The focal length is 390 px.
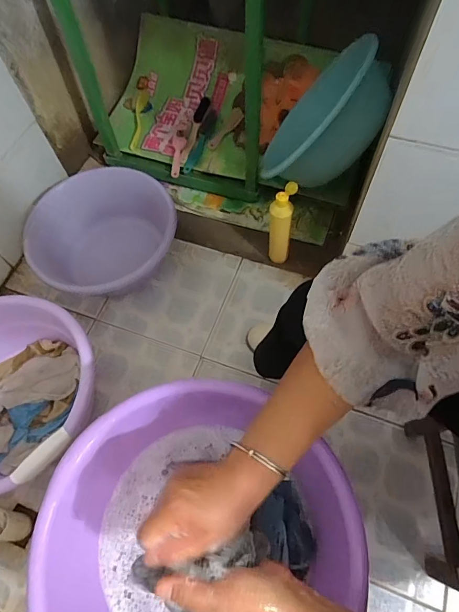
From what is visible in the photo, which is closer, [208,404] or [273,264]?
[208,404]

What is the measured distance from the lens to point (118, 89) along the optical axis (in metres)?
1.25

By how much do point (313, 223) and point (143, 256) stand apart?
1.560 ft

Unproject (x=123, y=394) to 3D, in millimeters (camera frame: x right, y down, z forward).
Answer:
(-242, 204, 884)

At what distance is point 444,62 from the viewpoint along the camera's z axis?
0.45m

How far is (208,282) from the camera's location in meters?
1.01

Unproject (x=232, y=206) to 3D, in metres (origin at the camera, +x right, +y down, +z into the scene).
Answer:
(0.008, -0.284, 1.098)

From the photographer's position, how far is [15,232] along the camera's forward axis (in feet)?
3.44

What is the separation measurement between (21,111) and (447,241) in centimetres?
105.8

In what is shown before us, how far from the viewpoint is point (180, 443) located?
580mm

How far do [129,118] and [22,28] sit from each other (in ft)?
1.21

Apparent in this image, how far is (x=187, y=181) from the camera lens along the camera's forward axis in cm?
111.0

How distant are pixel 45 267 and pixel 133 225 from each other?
0.25 m

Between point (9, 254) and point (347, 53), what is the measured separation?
3.257ft

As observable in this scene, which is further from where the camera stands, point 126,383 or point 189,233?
point 189,233

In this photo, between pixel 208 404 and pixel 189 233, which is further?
pixel 189 233

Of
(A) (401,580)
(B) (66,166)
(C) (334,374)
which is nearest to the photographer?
(C) (334,374)

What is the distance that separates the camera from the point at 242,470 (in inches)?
14.35

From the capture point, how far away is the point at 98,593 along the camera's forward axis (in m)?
0.50

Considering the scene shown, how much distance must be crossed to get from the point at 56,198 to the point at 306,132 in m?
0.67

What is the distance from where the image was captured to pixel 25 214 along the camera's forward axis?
3.494ft

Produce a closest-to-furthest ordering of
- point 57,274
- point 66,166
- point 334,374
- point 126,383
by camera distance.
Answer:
point 334,374 → point 126,383 → point 57,274 → point 66,166

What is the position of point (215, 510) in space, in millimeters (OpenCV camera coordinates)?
(-12, 182, 344)
